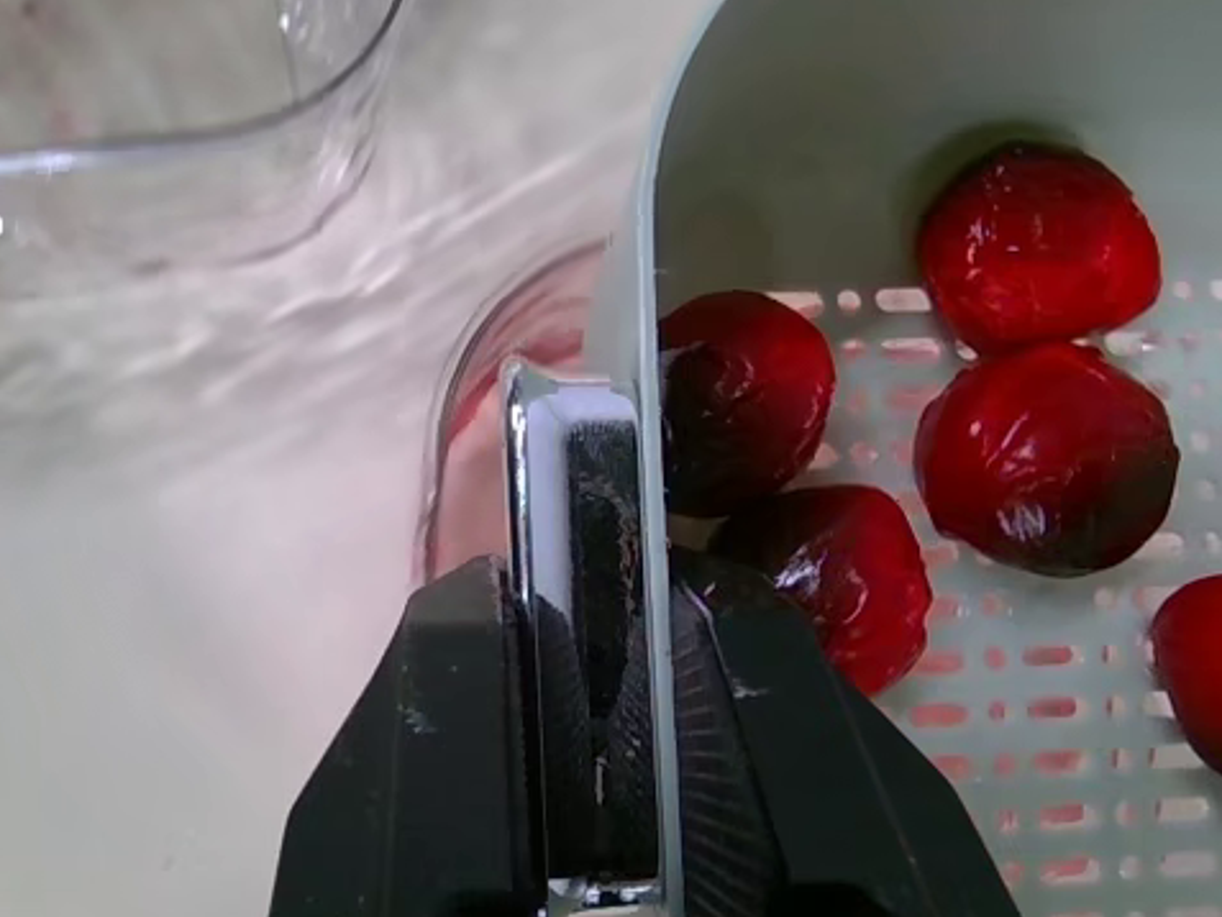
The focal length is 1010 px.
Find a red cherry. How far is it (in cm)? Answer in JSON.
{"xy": [1046, 457], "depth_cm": 12.7}
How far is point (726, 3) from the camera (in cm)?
8.2
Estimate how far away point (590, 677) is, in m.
0.077
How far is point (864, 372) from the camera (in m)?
0.147
